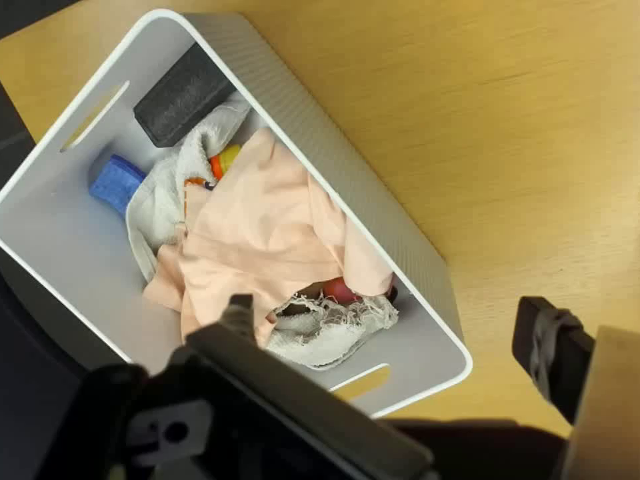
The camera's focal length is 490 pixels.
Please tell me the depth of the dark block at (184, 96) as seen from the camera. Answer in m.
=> Around 0.482 m.
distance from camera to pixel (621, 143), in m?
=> I'd estimate 0.475 m.
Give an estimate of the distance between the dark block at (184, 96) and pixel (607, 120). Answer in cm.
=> About 40.1 cm apart.
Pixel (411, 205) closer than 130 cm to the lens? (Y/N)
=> Y
